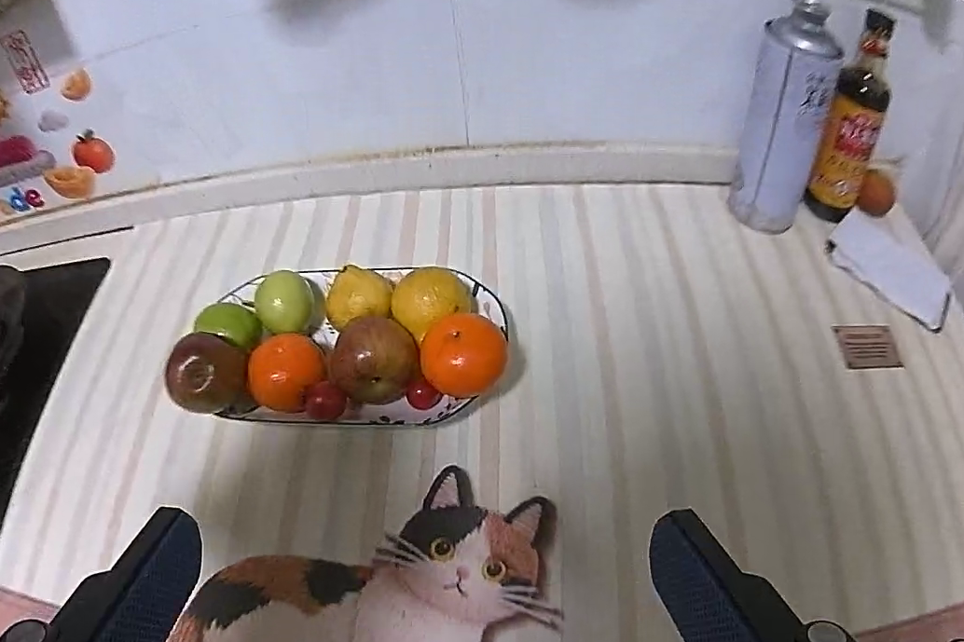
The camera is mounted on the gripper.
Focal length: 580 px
Q1. A gripper sweeps horizontally across the image from the left edge to the right edge. Which does it pass first, the orange near (x=465, y=352) or the spray can near (x=787, y=108)?
A1. The orange.

Q2. If the image were flipped so that up becomes down, which side of the spray can near (x=787, y=108) would the orange near (x=465, y=352) be on, right or left?
A2. Left.

Q3. Suppose the photo is turned upside down. Does the spray can near (x=787, y=108) end up nearer the top than the orange near (x=465, y=352)?
A3. No.

